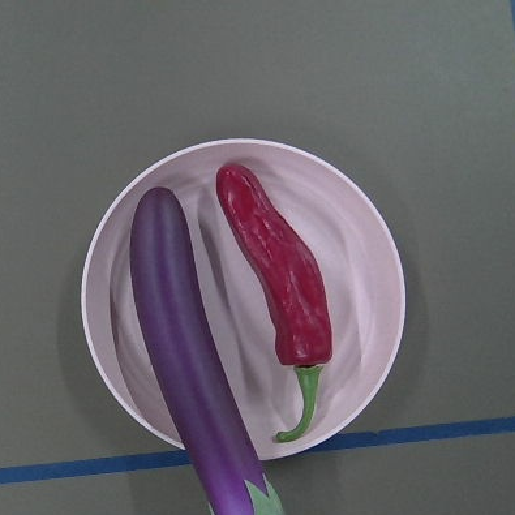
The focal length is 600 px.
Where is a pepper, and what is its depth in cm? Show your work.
Pixel: (284, 266)
Edge pixels: (255, 175), (312, 415)
Apparent size = √((312 - 255)² + (415 - 175)²) = 247 px
Actual size ≈ 15.5 cm
Distance from the camera = focal length · actual size / apparent size = 600 · 15.5 / 247 = 37.7 cm
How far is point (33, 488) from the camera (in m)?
0.390
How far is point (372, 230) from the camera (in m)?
0.382
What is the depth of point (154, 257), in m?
0.361
